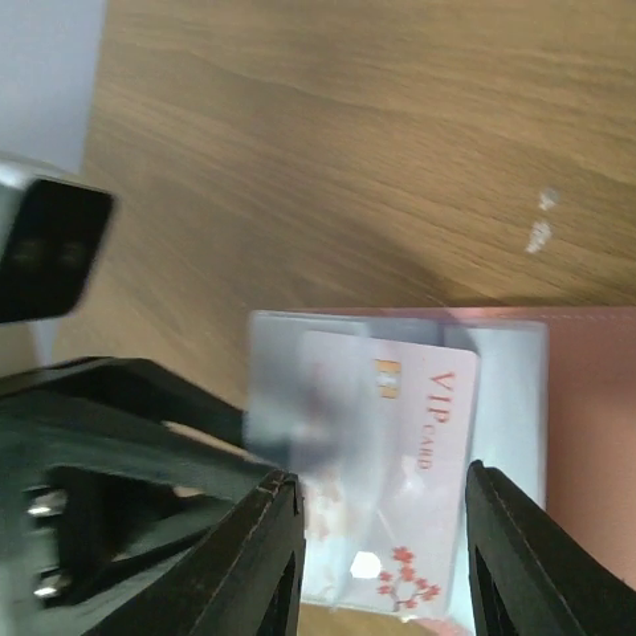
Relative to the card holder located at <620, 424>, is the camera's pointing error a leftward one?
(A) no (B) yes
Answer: B
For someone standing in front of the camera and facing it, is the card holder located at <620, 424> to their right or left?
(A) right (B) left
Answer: B
